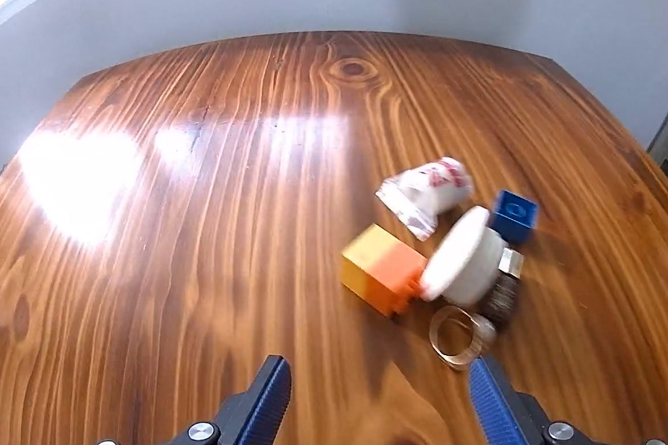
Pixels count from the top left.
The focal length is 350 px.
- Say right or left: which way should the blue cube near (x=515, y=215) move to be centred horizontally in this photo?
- left
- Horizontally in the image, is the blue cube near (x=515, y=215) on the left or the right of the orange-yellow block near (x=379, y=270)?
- right
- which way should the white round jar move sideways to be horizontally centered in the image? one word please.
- left
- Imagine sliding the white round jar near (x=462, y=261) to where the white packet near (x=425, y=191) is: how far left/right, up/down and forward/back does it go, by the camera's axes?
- 0.012 meters left; 0.049 meters up; 0.056 meters forward
